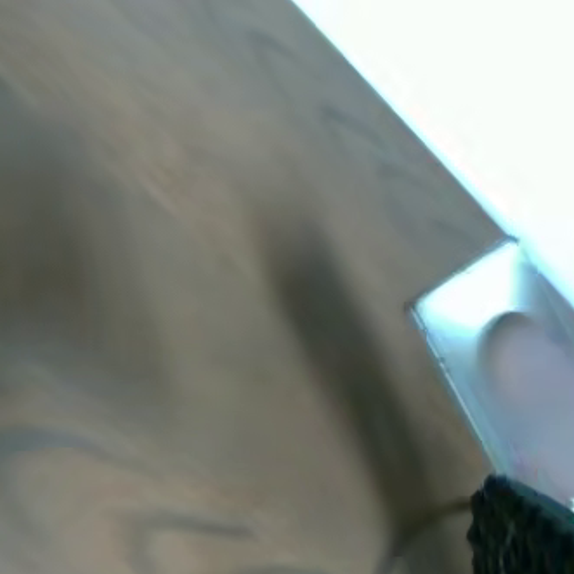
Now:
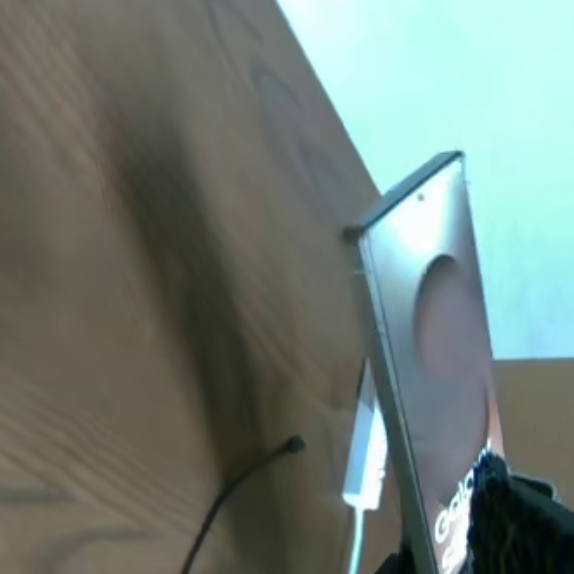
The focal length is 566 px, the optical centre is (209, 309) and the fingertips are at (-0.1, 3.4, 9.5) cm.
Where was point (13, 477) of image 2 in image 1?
[208, 512]
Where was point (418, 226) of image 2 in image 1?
[477, 293]
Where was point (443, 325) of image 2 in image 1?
[521, 363]
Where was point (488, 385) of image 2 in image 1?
out of view
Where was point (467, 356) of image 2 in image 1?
[561, 389]
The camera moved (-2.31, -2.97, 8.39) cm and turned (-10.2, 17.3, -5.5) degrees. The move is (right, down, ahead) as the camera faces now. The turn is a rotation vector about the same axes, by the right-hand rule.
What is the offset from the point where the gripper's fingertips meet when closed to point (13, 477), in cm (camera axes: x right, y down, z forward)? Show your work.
Match in image 1: (208, 512)
Lens distortion: small
With the camera's turn undone = (208, 512) rotated by (10.2, -17.3, 5.5) degrees = (20, 402)
Disparity in y = 402 − 477 = -75 px
Pixels from centre = 402 − 309 = 93 px
Depth = (focal length × move down − pixels from centre × move ahead) / disparity = (566 × (-2.97) − 93 × 8.39) / (-75) = (-1681.02 − 780.27) / (-75) = -2461.29 / (-75) = 32.8 cm
Right of the camera ≈ -11.5 cm
Down from the camera ≈ 9.8 cm
Offset = (right, down, depth) − fingertips = (-11.5, 9.8, 32.8) − (-0.1, 3.4, 9.5) = (-11.4, 6.4, 23.3) cm
Would closing now pinch that exact spot? no
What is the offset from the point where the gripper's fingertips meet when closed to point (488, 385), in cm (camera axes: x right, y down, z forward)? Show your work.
Match in image 1: out of view, so can't triangulate
Depth by eye ≈ 24.7 cm
Right of the camera = (x − centre x) × depth / focal length = (488 − 209) × 24.7 / 566 = 12.2 cm
Down from the camera = (y − centre y) × depth / focal length = (385 − 309) × 24.7 / 566 = 3.3 cm
Offset = (right, down, depth) − fingertips = (12.2, 3.3, 24.7) − (-0.1, 3.4, 9.5) = (12.3, -0.1, 15.2) cm
Would closing now pinch that exact spot? no
